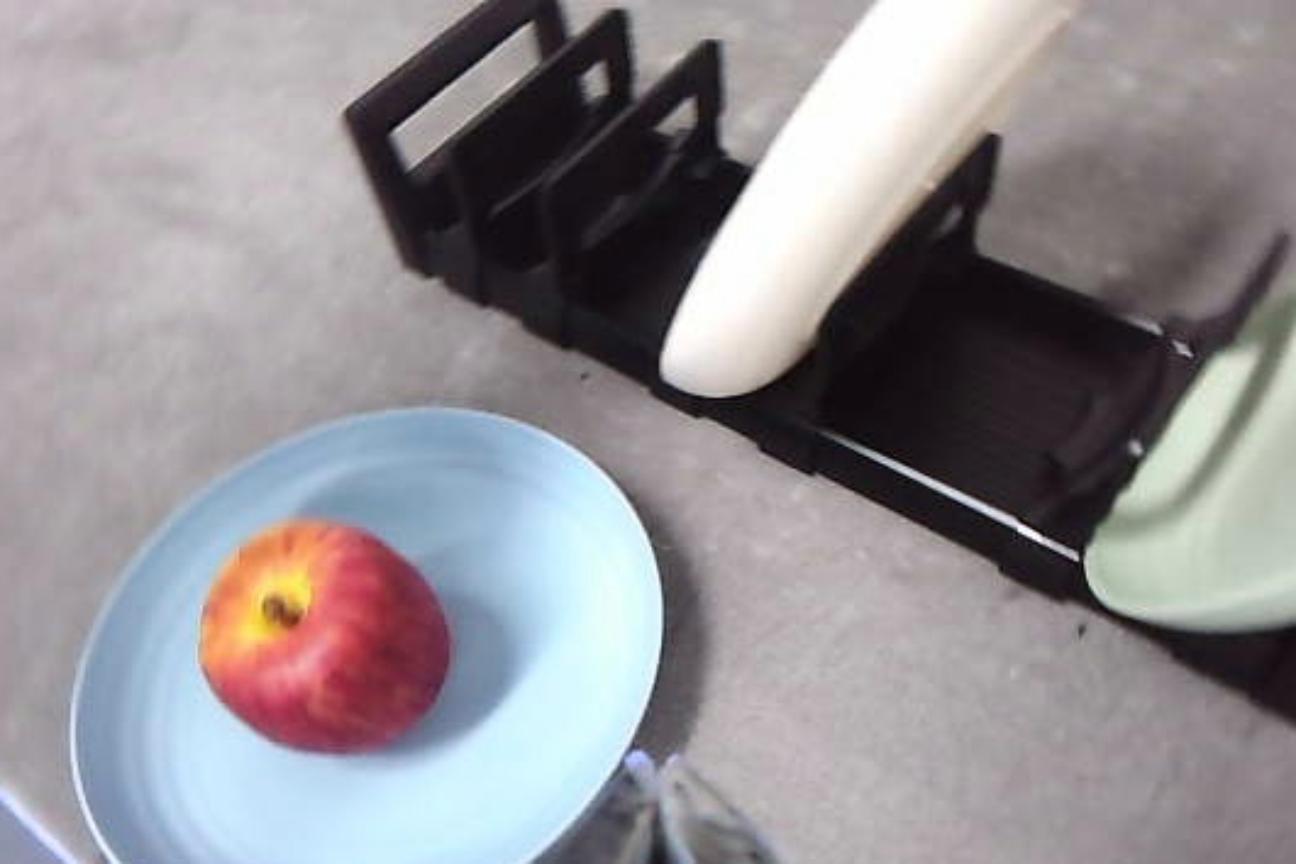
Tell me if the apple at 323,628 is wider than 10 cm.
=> no
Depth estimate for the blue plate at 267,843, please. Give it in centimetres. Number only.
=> 35.7
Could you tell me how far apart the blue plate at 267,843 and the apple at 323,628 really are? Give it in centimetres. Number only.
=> 8.3
